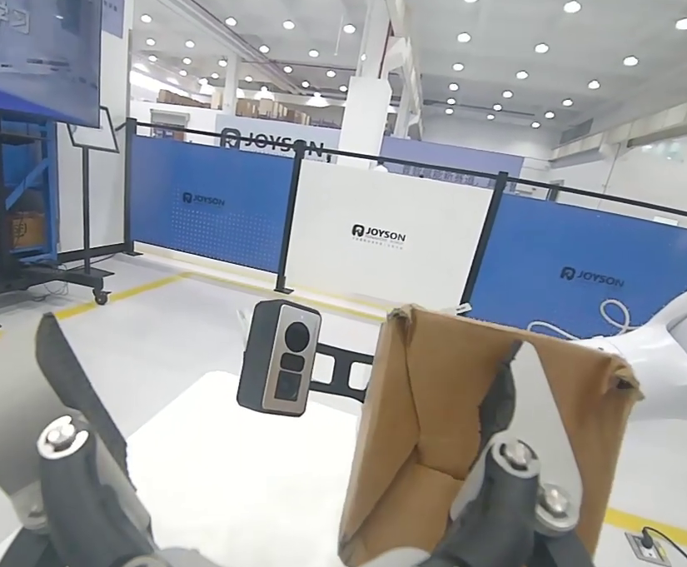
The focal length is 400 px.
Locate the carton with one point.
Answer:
(394,425)

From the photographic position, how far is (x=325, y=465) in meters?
0.53

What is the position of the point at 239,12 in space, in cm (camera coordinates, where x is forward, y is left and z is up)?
(565.9, 144.6, 377.8)

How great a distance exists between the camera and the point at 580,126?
22.332 ft

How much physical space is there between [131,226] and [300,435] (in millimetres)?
3483

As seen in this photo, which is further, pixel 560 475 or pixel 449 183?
pixel 449 183

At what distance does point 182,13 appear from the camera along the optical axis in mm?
5486

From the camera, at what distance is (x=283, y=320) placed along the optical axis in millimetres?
227

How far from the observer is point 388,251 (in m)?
2.98

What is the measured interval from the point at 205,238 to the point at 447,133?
5293 mm

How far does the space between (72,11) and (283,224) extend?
1777mm

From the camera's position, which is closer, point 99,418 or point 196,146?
point 99,418

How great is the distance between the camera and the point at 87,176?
262.4 centimetres

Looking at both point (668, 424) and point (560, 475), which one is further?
point (668, 424)

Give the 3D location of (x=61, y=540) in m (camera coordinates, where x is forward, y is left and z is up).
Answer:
(0.056, 0.047, -0.043)

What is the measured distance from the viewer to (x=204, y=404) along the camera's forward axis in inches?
23.38

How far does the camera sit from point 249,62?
21.153ft

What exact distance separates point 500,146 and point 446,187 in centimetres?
488.9
